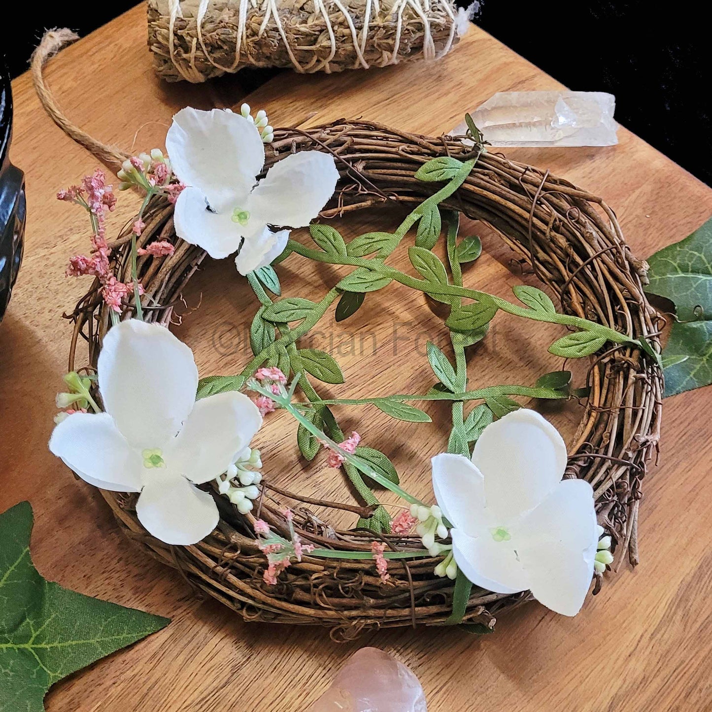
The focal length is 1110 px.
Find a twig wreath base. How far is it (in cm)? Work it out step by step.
Position in the image: (556, 261)
Edges: (197, 590), (603, 206)
Size in the image = √((603 − 197)² + (590 − 206)²) = 559 px
Real size ≈ 17.5 cm
Depth = focal length × real size / size in the image = 1110 × 17.5 / 559 = 34.7 cm
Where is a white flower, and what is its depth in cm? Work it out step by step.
Position in the image: (156, 433)
Edges: (118, 324), (194, 542)
Size in the image = √((194 − 118)² + (542 − 324)²) = 231 px
Real size ≈ 6.3 cm
Depth = focal length × real size / size in the image = 1110 × 6.3 / 231 = 30.3 cm
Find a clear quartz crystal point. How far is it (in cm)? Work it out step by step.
Position in the image: (547, 119)
Edges: (450, 132), (612, 118)
Size in the image = √((612 − 450)² + (132 − 118)²) = 163 px
Real size ≈ 6.1 cm
Depth = focal length × real size / size in the image = 1110 × 6.1 / 163 = 41.5 cm
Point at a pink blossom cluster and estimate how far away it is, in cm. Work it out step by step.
Position in the image: (100, 251)
Edges: (87, 176), (111, 308)
Size in the image = √((111 − 87)² + (308 − 176)²) = 134 px
Real size ≈ 4.0 cm
Depth = focal length × real size / size in the image = 1110 × 4.0 / 134 = 33.1 cm
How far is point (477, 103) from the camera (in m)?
0.432
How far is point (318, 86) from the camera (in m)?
0.437
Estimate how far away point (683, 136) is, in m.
0.553
